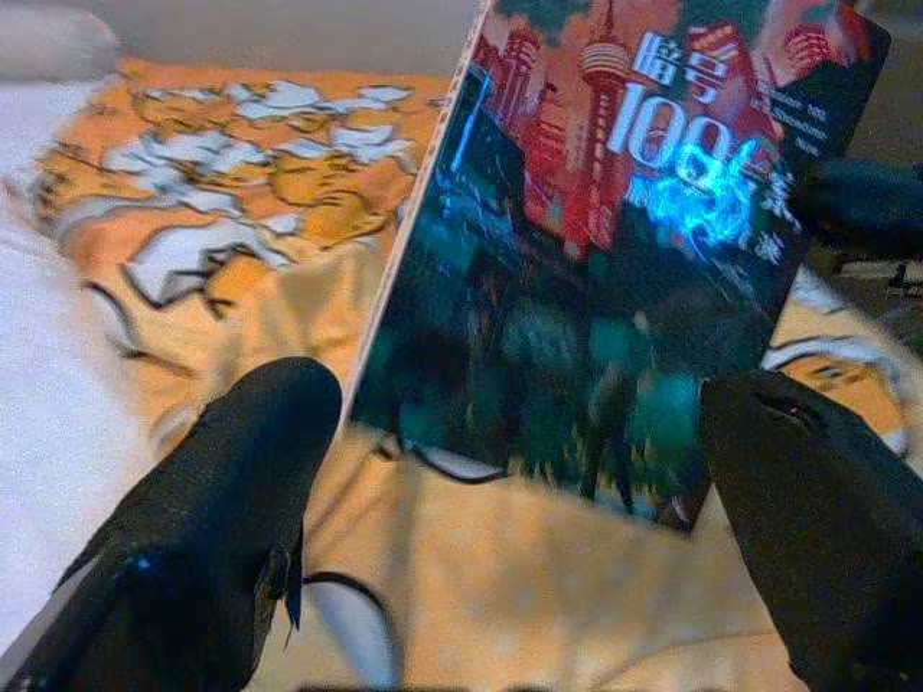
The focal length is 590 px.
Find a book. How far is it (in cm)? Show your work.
Pixel: (600, 245)
Endpoints: (430, 153), (785, 298)
Apparent size = sqrt((785 - 430)^2 + (298 - 153)^2) = 383 px
True size: about 14.3 cm
Distance = focal length * true size / apparent size = 590 * 14.3 / 383 = 22.0 cm
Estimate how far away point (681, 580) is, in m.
0.34
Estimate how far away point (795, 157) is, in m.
0.22
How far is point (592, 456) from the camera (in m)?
0.22
